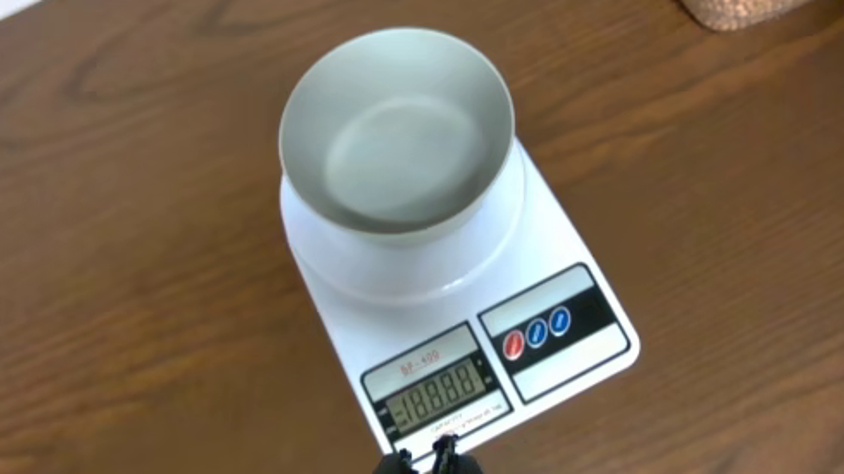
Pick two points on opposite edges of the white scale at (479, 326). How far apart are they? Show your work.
True size ≈ 15.0 cm
Edges: (329, 336), (567, 220)
Size in pixels = √((567 - 329)² + (336 - 220)²) = 265 px
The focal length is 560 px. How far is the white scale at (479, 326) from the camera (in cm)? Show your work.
Distance from the camera = focal length · true size / size in pixels = 560 · 15.0 / 265 = 31.7 cm
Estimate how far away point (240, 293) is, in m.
0.353
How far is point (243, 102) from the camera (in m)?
0.396
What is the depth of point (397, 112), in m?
0.327
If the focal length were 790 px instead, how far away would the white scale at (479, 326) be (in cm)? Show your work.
Distance from the camera = focal length · true size / size in pixels = 790 · 15.0 / 265 = 44.7 cm
